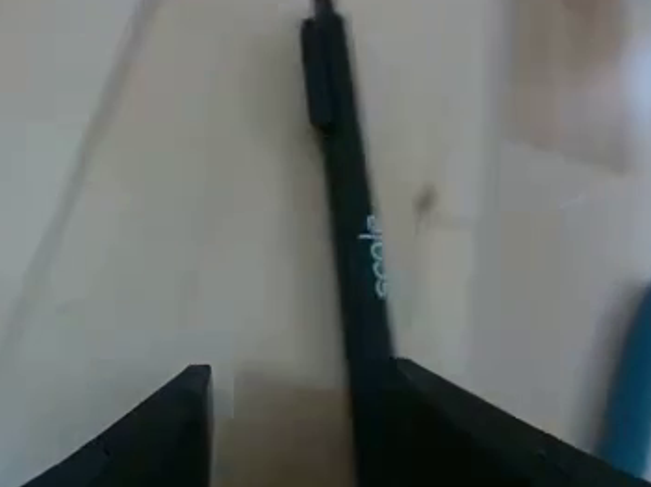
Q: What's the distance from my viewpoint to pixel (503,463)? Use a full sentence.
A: Pixel (503,463) lies at roughly 2.7 inches from the camera.
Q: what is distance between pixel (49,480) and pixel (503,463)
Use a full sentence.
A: Going straight from pixel (49,480) to pixel (503,463) covers 2.0 inches.
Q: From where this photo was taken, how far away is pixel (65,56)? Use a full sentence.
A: The depth of pixel (65,56) is 5.1 inches.
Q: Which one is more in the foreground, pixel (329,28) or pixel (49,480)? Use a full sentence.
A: Of pixel (329,28) and pixel (49,480), the shallower in depth is pixel (49,480).
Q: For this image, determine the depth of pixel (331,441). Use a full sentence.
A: The estimated depth of pixel (331,441) from the camera is 4.4 inches.
